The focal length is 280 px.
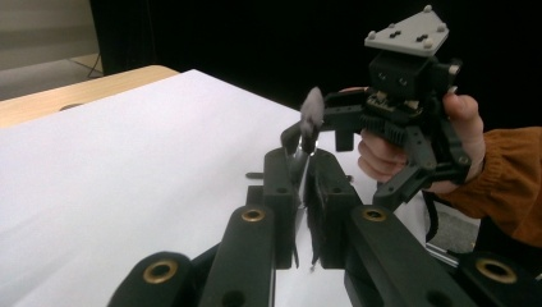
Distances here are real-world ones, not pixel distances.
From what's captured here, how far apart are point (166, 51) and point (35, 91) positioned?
823mm

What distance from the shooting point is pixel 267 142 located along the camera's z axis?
1.413 feet

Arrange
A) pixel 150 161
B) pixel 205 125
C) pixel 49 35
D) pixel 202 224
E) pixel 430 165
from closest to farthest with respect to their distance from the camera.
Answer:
1. pixel 430 165
2. pixel 202 224
3. pixel 150 161
4. pixel 205 125
5. pixel 49 35

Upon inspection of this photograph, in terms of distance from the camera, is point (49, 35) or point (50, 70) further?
point (50, 70)

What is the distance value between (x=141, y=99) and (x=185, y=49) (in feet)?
2.915

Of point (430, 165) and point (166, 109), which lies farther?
point (166, 109)

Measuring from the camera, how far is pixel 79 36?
4.771 feet

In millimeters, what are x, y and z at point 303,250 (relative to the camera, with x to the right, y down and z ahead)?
(32, 98, 282)

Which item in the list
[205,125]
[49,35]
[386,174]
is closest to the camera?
[386,174]

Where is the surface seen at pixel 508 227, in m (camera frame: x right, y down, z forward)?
(0.237, 0.074, 0.275)

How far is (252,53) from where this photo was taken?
41.89 inches

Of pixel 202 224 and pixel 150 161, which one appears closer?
pixel 202 224

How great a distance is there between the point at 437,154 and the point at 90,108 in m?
0.438

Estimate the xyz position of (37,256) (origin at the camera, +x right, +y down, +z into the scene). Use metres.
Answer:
(-0.185, 0.081, 0.218)

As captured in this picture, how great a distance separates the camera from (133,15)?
1.193 m

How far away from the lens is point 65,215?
252 millimetres

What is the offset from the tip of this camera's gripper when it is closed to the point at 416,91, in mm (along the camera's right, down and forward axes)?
(101, -55, 97)

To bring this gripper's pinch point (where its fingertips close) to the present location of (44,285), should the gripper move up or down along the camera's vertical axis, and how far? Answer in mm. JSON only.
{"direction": "down", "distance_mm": 90}

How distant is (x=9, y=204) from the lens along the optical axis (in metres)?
0.248

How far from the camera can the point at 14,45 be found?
122.2 cm

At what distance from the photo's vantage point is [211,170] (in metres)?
0.349

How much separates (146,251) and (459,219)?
66.47 inches

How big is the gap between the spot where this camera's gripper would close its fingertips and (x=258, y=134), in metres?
0.333

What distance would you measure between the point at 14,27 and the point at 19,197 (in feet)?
4.621

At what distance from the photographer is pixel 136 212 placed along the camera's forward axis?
0.272 metres

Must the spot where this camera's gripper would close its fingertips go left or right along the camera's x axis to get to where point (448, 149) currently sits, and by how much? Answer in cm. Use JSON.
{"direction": "right", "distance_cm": 11.5}

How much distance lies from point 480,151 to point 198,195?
0.908 ft
